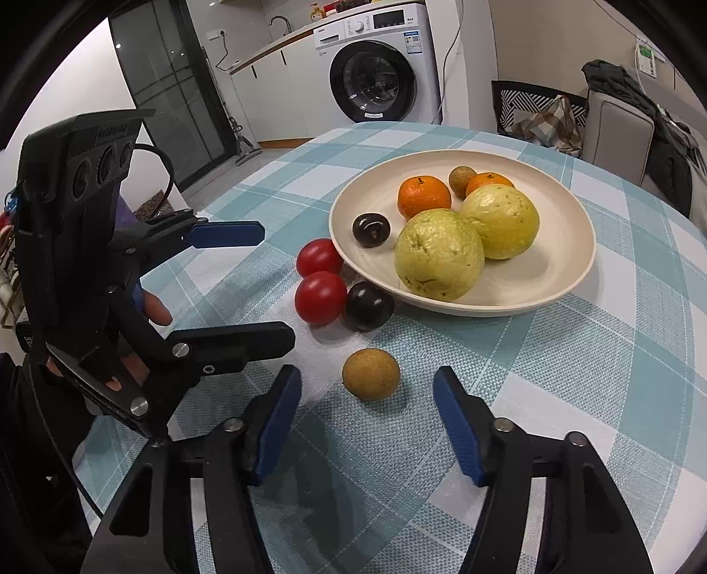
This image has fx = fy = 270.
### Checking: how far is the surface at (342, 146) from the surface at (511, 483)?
16.9 in

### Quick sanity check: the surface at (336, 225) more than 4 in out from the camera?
Yep

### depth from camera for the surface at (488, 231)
5.3 in

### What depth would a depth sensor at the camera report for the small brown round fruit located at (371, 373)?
4.5 in

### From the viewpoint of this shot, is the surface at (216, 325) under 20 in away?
Yep

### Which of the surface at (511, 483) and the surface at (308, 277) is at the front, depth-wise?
The surface at (511, 483)

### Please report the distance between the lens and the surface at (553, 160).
9.7 in

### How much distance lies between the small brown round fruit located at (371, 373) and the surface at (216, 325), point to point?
5.2 in

